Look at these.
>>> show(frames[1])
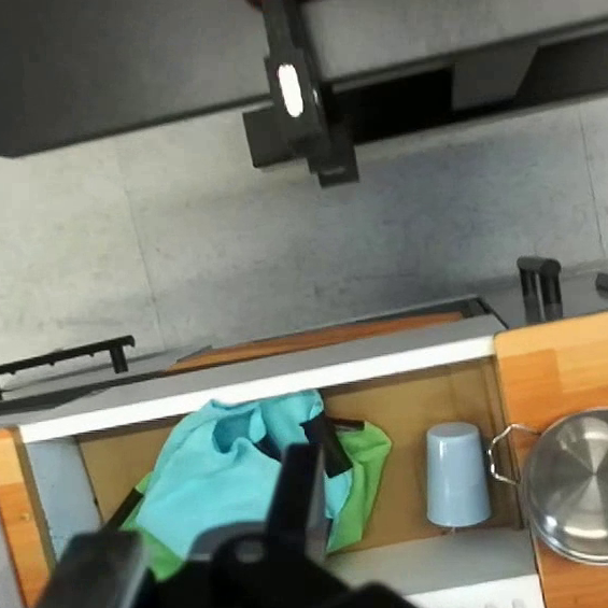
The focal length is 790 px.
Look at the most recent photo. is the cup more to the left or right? right
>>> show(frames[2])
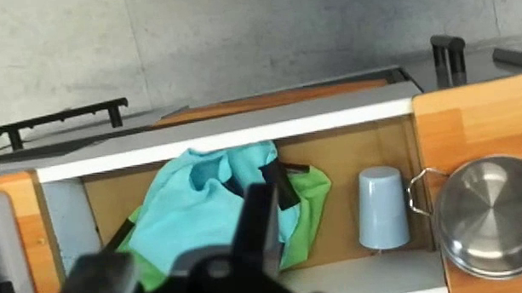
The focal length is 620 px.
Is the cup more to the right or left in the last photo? right
